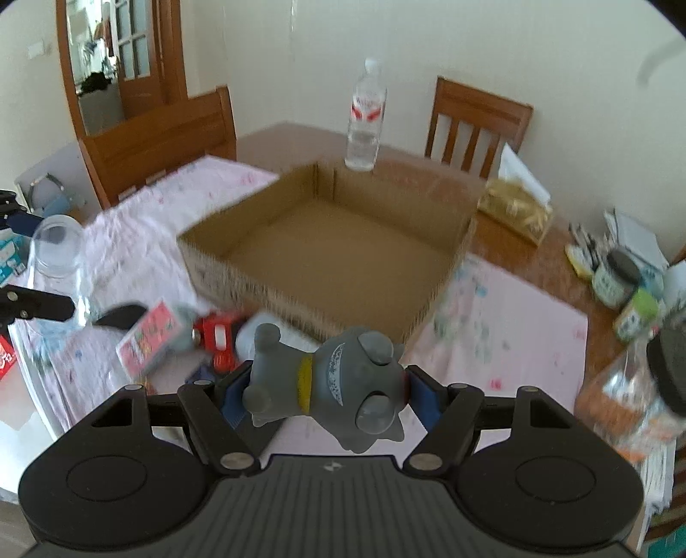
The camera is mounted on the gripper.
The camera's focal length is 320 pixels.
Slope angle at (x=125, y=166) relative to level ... 77 degrees
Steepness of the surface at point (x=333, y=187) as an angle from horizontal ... 86 degrees
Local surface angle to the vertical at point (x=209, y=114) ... 14 degrees
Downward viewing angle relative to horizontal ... 45 degrees
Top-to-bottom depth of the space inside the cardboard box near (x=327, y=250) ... 2.6 inches
